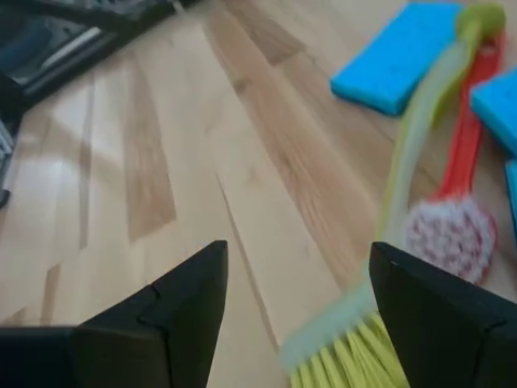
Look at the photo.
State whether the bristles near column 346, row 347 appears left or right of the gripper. From what I can see, right.
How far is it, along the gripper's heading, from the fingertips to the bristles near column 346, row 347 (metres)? The bristles near column 346, row 347 is 0.021 m ahead.
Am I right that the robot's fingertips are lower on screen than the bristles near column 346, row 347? No.
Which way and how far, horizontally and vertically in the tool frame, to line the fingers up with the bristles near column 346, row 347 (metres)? Move the gripper 0.024 m to the right and 0.058 m down.
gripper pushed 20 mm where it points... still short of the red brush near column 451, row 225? Yes
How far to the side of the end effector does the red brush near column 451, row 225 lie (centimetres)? Maybe 6.8 cm to the right.
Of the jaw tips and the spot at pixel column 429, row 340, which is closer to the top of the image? The jaw tips are closer to the top edge than the spot at pixel column 429, row 340.
